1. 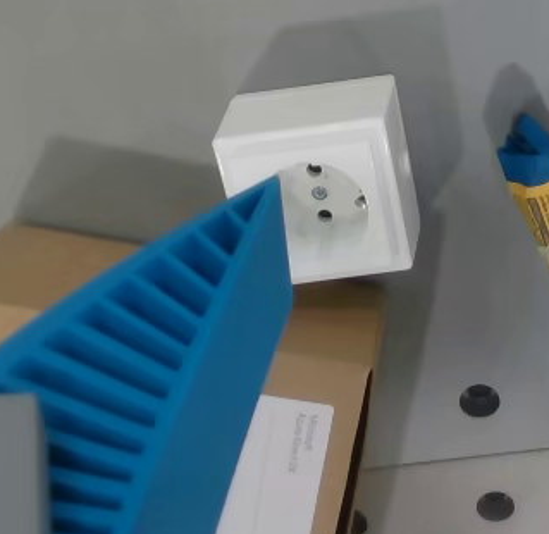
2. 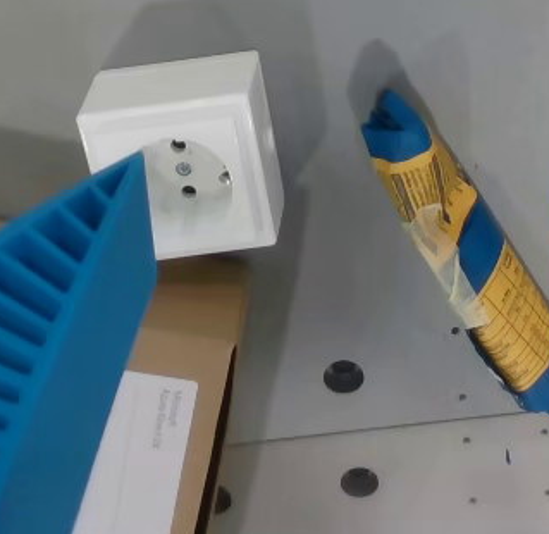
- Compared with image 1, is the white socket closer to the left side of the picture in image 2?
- Yes.
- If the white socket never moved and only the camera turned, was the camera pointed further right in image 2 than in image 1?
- Yes.
